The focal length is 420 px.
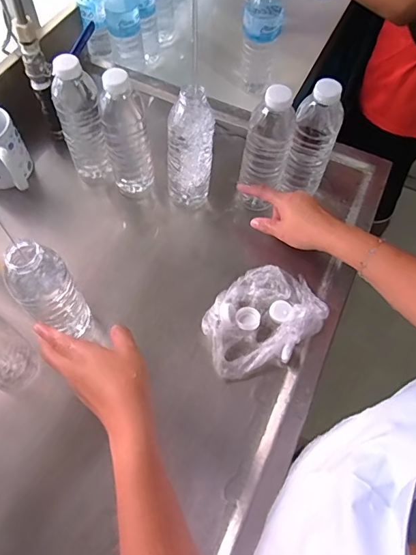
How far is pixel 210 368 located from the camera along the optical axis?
0.55 meters

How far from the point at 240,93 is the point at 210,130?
1.160ft

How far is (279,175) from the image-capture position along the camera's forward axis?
0.60 meters

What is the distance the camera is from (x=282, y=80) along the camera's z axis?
847 mm

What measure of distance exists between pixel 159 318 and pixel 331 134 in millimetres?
336

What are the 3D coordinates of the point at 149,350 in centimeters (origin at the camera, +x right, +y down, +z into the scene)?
(-7.7, 9.3, 55.4)

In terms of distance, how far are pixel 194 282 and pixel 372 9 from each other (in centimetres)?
53.3

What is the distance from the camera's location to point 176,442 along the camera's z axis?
51.3 centimetres

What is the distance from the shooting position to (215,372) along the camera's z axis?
0.55 m

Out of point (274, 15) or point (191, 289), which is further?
point (274, 15)

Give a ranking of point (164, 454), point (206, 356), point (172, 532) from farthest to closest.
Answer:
point (206, 356)
point (164, 454)
point (172, 532)

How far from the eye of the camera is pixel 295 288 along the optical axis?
0.59 metres

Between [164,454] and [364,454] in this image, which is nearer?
[364,454]

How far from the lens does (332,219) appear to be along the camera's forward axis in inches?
21.19

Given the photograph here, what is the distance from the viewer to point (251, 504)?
49.2 cm

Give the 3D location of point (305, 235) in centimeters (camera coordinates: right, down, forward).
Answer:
(12.4, -5.5, 53.9)

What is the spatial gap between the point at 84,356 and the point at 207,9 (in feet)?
3.14

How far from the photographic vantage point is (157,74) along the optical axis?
849mm

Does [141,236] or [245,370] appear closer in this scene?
[245,370]

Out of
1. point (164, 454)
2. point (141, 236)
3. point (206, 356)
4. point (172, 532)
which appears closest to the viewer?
point (172, 532)

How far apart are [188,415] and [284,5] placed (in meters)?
0.94

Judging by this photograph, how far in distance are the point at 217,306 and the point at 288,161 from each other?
22.4 centimetres

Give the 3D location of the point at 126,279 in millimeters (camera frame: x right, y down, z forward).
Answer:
(-118, 1, 610)
